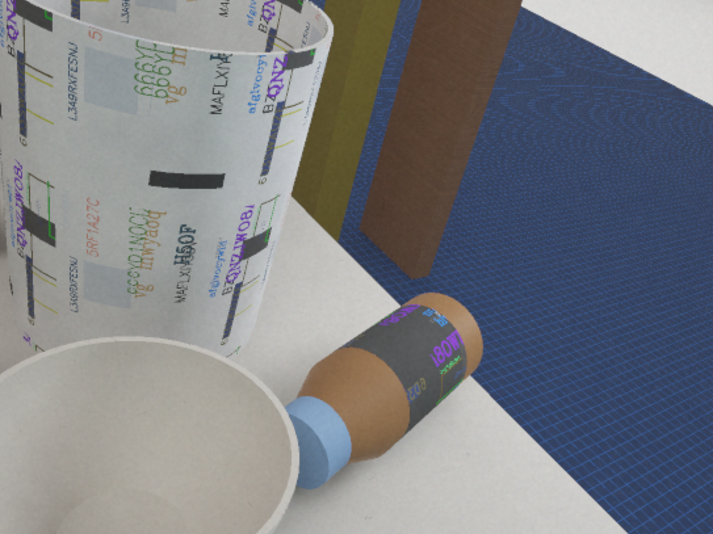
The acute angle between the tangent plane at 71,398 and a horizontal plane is 66°.
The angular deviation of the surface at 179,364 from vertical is 13°.
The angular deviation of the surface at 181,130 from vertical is 2°.
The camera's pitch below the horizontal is 32°.
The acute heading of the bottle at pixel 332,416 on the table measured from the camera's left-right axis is 53°.
